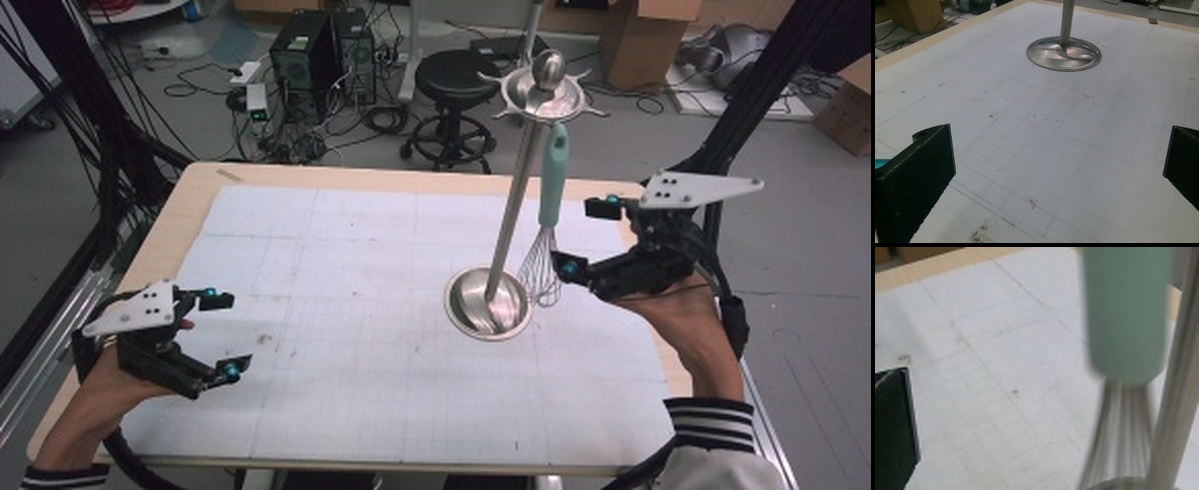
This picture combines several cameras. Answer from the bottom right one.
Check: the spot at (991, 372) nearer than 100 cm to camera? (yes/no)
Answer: yes
